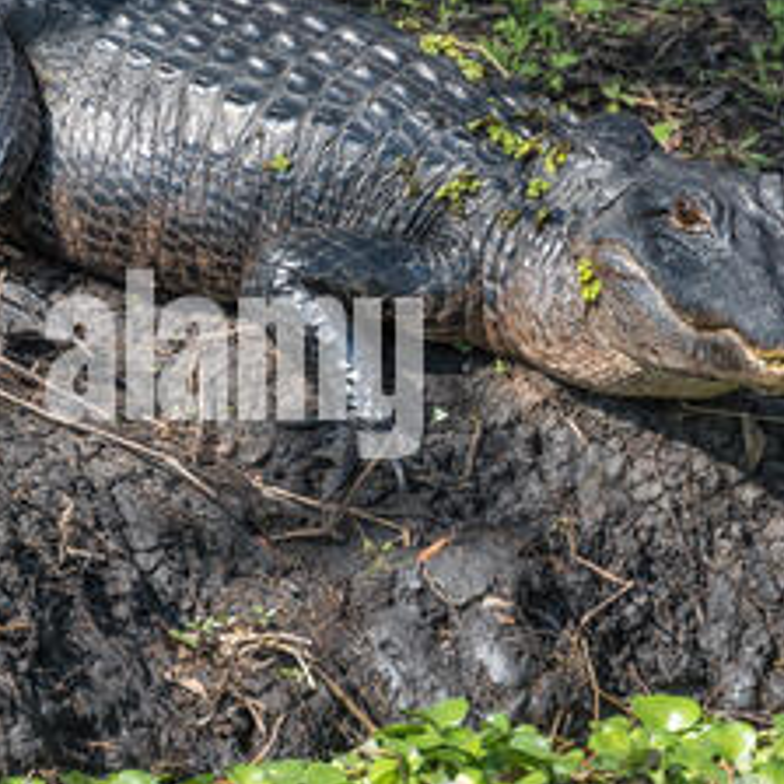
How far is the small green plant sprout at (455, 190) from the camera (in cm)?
461.3
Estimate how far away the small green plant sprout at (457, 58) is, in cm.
503.1
